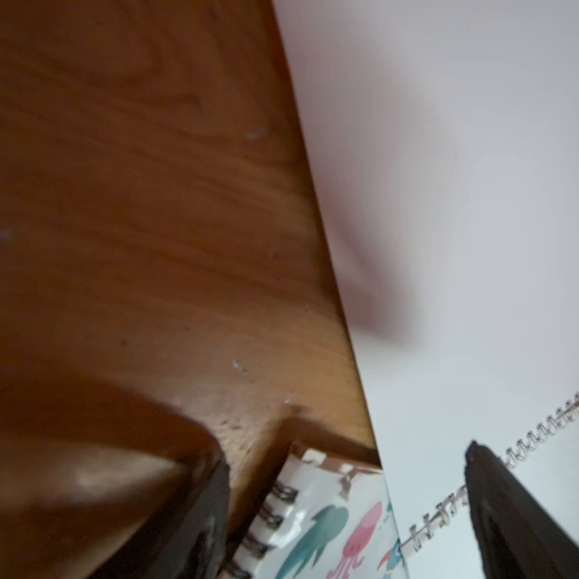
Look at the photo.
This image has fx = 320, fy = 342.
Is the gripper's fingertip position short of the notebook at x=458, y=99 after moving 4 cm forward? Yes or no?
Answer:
yes
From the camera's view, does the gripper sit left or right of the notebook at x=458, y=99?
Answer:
left
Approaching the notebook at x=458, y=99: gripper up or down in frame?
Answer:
up
